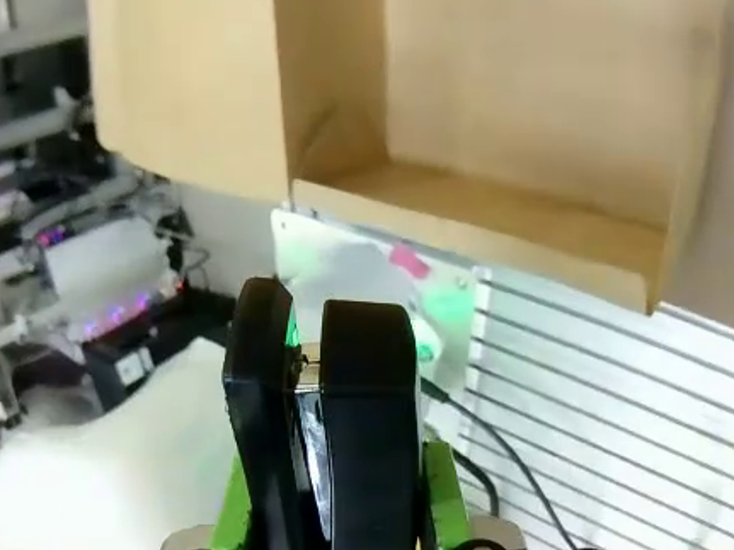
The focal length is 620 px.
nearest pick (the spot at pixel (x=109, y=60), the stapler at (x=332, y=457)): the stapler at (x=332, y=457)
deeper object, the spot at pixel (x=19, y=319) vs the spot at pixel (x=661, y=181): the spot at pixel (x=19, y=319)
estimated depth of the spot at pixel (x=259, y=409): 10.8 centimetres
the spot at pixel (x=19, y=319) distance from the stapler at (x=332, y=457): 202.3 centimetres
measured depth of the spot at pixel (x=164, y=285): 212.2 centimetres
